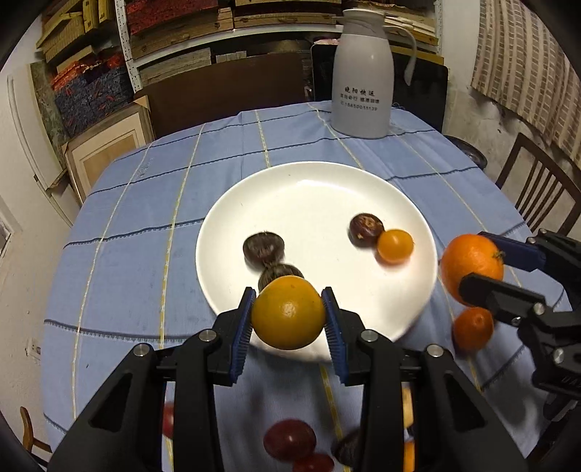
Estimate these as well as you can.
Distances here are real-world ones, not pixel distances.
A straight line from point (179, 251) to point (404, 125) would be 22.9 in long.
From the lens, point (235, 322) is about 3.5 in away.
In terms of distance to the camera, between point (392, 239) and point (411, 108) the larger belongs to point (411, 108).
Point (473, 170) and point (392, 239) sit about 13.5 in from each other.
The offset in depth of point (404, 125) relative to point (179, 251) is 8.2 in.
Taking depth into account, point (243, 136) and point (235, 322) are 18.4 in apart.
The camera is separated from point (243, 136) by 18.3 in.
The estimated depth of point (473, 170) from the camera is 13.1 in.
